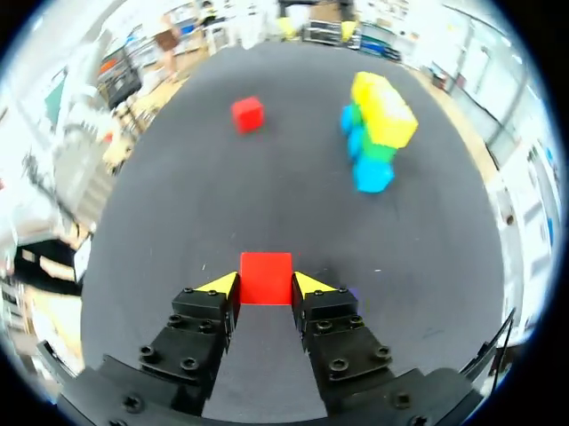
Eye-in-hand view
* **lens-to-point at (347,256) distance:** 0.156 m
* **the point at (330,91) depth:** 0.279 m
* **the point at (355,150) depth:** 0.197 m
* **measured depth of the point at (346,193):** 0.185 m
